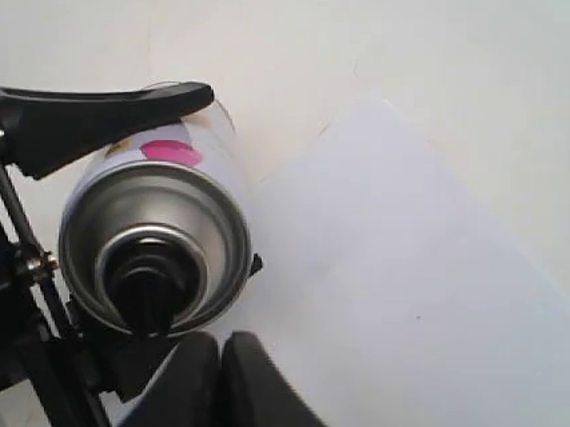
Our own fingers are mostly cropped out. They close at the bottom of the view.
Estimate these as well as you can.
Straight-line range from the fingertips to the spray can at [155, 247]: 8.1 centimeters.
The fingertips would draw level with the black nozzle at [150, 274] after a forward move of 7.1 centimeters.
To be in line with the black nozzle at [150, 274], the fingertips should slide 1.8 centimeters left.
